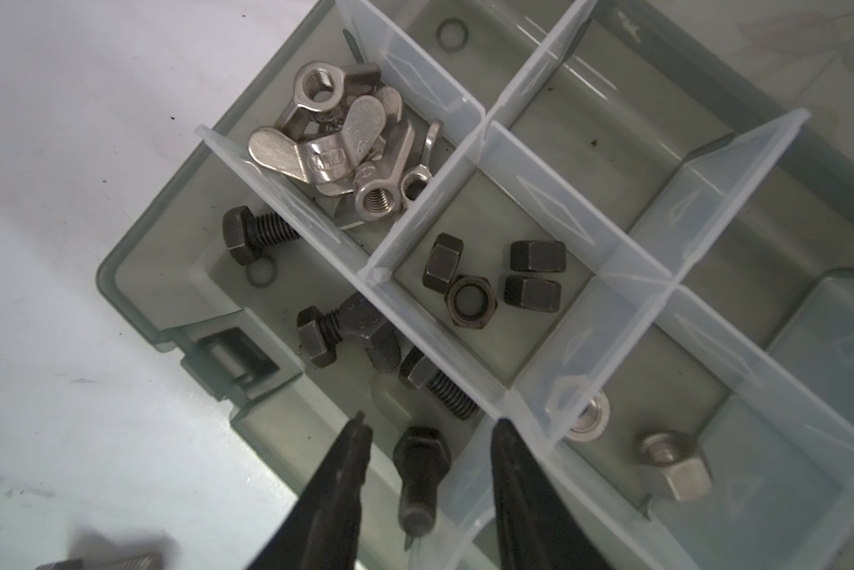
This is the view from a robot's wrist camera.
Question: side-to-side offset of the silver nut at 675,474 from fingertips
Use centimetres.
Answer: 9 centimetres to the right

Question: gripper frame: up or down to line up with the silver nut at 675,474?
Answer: down

